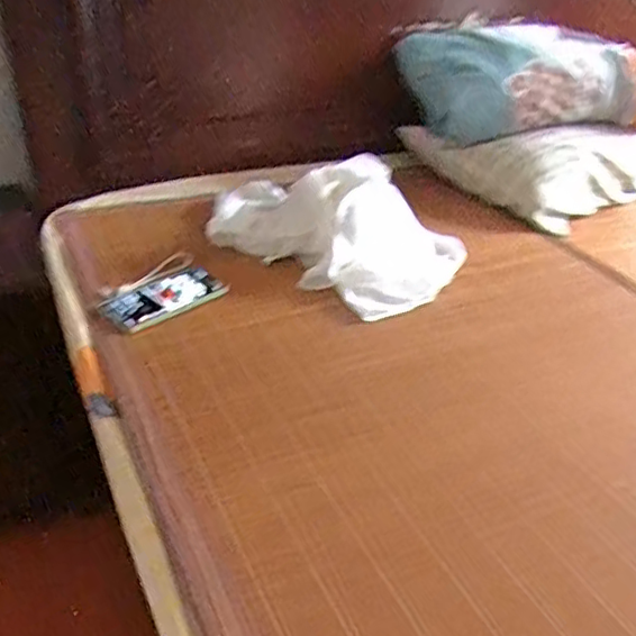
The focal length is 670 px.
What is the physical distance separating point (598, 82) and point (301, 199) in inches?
24.67

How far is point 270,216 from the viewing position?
1.068 meters

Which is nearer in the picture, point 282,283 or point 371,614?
point 371,614

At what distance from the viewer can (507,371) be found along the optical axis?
2.637 ft

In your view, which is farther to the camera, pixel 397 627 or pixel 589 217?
pixel 589 217

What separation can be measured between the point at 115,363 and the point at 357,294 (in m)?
0.328

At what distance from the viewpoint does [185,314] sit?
893 millimetres

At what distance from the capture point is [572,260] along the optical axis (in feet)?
3.434

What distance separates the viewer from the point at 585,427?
2.370ft

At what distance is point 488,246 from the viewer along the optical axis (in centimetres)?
107.0

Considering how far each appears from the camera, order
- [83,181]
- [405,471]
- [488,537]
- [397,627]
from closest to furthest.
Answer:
[397,627]
[488,537]
[405,471]
[83,181]

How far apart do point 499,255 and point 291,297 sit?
0.346 meters

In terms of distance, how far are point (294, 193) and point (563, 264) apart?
42.4 cm

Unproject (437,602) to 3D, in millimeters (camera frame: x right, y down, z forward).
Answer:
(98, 234, 555)

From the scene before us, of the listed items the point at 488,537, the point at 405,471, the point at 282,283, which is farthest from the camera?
the point at 282,283

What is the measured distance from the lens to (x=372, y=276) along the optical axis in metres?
0.918

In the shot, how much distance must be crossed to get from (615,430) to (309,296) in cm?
42.5

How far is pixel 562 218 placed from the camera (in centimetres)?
113.5

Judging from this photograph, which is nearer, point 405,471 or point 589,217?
point 405,471

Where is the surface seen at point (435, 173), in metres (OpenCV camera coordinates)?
(0.225, -0.277, 1.294)

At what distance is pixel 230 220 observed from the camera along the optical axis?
1.090m

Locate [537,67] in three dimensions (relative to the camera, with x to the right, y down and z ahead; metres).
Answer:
(0.379, -0.432, 1.165)

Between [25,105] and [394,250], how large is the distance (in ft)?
1.760
